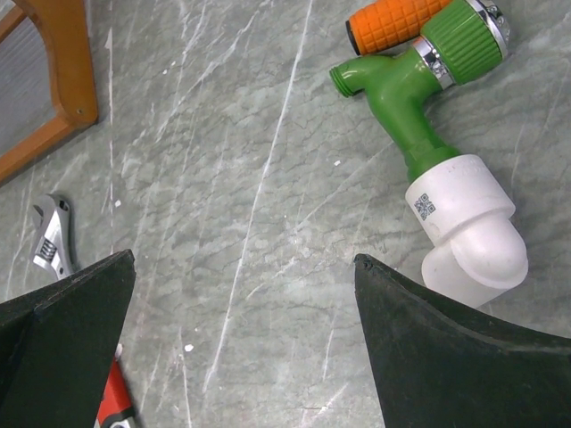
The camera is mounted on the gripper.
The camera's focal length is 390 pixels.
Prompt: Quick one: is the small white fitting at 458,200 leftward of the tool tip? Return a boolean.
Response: False

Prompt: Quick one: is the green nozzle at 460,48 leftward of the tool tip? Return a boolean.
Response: False

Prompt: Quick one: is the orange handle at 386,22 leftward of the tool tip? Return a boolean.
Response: False

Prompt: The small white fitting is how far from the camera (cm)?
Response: 16.5

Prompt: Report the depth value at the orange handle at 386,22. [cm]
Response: 21.2

